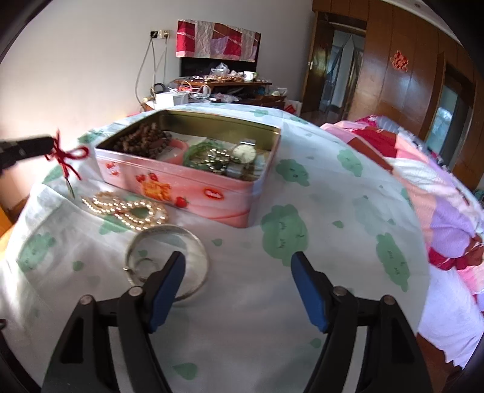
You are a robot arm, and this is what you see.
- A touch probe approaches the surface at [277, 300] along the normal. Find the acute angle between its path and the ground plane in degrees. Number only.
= 90
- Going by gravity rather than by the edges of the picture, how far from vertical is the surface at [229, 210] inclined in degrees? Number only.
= 1
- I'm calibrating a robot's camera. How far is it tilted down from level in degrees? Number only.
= 38
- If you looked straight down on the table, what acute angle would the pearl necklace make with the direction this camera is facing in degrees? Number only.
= 84
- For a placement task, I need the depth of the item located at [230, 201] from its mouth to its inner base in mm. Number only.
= 38
